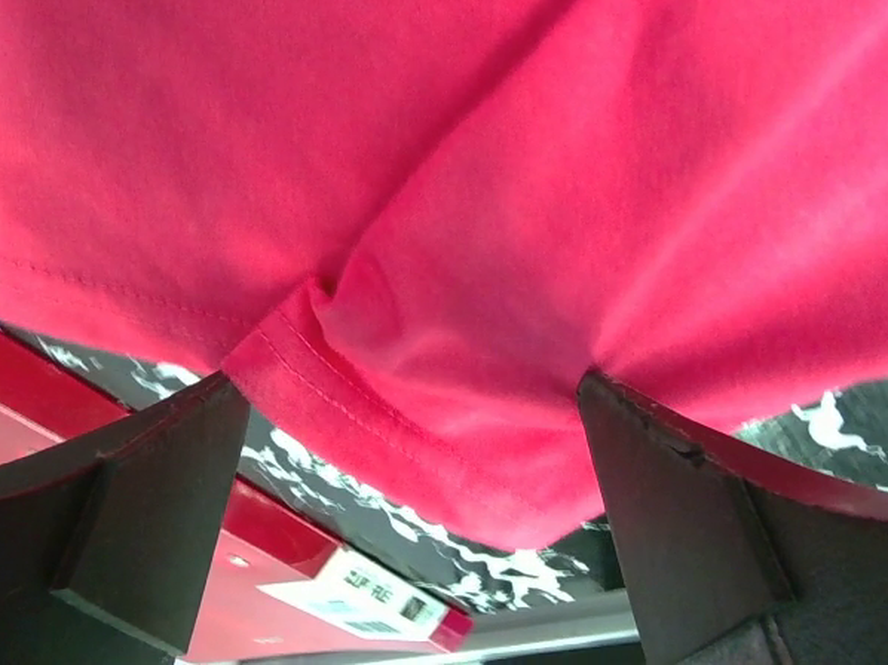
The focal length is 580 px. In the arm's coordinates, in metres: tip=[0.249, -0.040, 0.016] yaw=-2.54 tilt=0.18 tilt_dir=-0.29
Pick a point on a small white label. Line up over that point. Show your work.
Small white label: at (352, 594)
Going straight down, the gripper lands at: (414, 389)
Error right in the image ≈ -0.026 m
Error up in the image ≈ -0.141 m
Image right, in the arm's axes = (cos(yaw), sin(yaw)) = (cos(-2.54), sin(-2.54)) = (-0.824, -0.566)
Image up, in the arm's axes = (-sin(yaw), cos(yaw)) = (0.566, -0.824)
Move = error right × image right + error up × image up = -0.026 × (-0.824, -0.566) + (-0.141) × (0.566, -0.824) = (-0.058, 0.131) m
New position = tip + move = (0.249, -0.040) + (-0.058, 0.131) = (0.191, 0.091) m
Length of the move = √((-0.058)² + 0.131²) = 0.143 m
Lined up before moving (within 0.02 m)? 0.143 ≥ 0.02, so no
